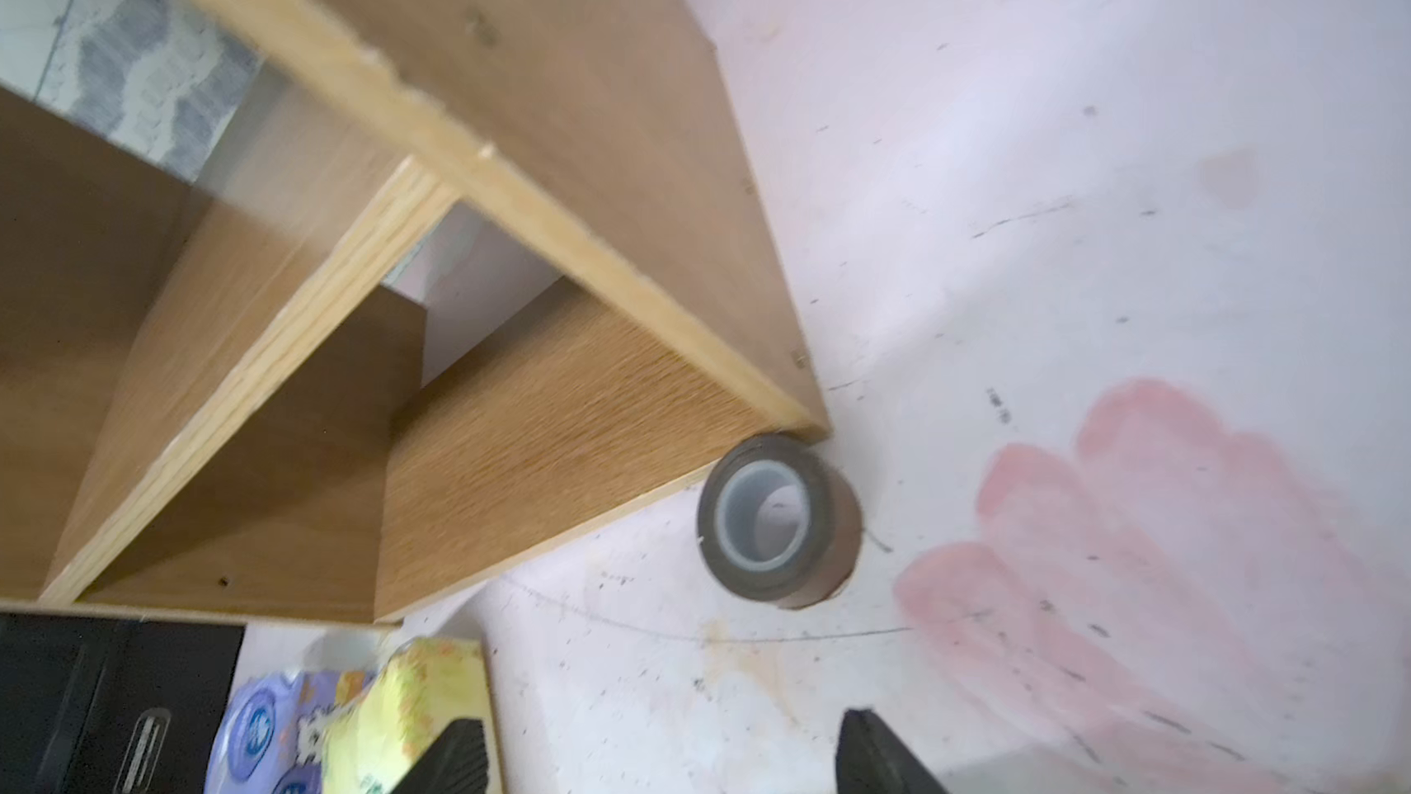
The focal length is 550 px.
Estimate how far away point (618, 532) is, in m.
0.276
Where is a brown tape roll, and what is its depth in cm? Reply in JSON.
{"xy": [776, 509], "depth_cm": 22.2}
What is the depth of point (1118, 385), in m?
0.168
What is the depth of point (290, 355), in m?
0.137
